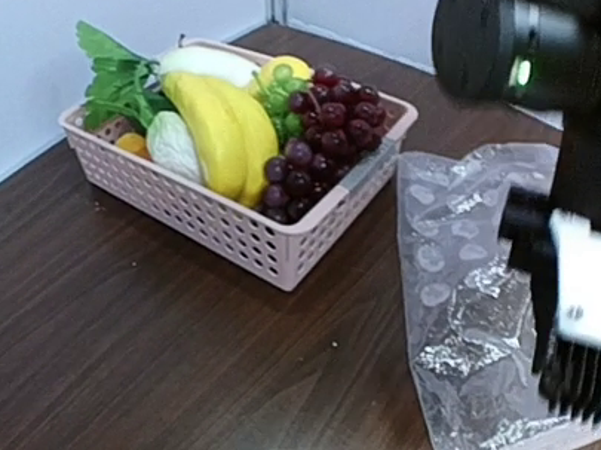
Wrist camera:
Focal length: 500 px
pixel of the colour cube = Not in this picture.
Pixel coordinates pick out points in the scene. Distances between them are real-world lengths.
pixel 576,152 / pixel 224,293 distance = 289 millimetres.
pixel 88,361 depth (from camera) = 356 millimetres.
